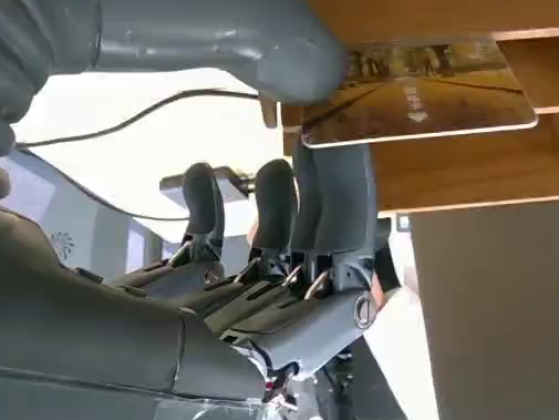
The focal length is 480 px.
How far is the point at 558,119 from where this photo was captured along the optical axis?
0.531 feet

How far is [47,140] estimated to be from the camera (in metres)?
0.41

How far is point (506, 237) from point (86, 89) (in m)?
0.31

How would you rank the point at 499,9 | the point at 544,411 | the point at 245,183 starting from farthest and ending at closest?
the point at 245,183 > the point at 544,411 > the point at 499,9

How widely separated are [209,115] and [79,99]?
9.4 centimetres

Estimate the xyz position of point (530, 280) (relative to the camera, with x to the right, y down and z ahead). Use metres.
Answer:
(0.150, 0.042, 0.269)

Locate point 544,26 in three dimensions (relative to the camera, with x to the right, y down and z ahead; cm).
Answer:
(7.2, -5.0, 12.2)

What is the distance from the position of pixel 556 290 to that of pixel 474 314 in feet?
0.17

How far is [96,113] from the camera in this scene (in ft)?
1.26

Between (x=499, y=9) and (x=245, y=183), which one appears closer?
(x=499, y=9)

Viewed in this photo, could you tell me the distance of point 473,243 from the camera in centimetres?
29.6

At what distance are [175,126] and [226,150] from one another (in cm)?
5.6

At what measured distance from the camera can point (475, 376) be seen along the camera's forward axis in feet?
0.80

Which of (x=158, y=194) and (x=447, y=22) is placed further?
(x=158, y=194)

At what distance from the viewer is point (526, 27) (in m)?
0.12

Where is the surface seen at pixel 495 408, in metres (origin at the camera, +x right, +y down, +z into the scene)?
(0.109, 0.101, 0.230)

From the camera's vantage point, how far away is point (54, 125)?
0.39 metres

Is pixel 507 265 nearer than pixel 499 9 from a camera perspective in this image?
No

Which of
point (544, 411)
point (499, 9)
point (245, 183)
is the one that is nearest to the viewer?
point (499, 9)

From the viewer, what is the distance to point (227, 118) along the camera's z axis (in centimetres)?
40.1

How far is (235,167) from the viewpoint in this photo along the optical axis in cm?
47.8

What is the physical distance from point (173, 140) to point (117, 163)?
6.3cm
